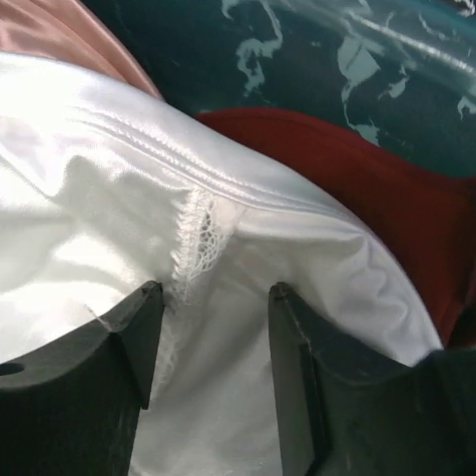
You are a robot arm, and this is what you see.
Should someone behind the camera, looking the same way, grab the pink garment near column 44, row 25 with their left or right hand to avoid reaching across their body? Answer: left
To move the pink garment near column 44, row 25 closer to the middle of the picture, which way would it have to go, left or right? Answer: right
Would the red cloth near column 463, row 229 get closer to the centre if the camera's view shifted left? Answer: no
